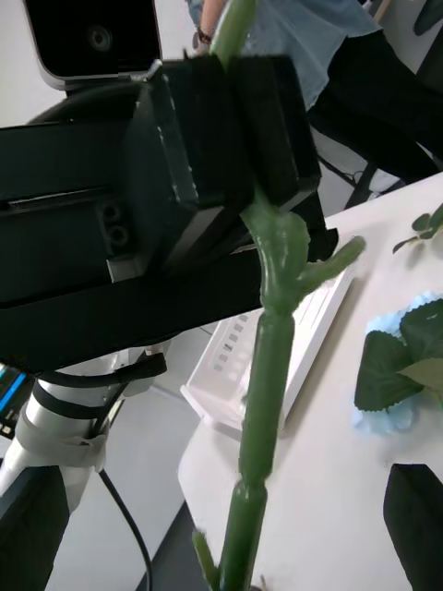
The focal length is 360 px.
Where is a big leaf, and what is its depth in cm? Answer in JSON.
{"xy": [378, 380], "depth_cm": 38.8}
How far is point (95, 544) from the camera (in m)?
2.323
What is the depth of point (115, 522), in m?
2.358
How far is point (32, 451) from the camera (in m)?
0.282
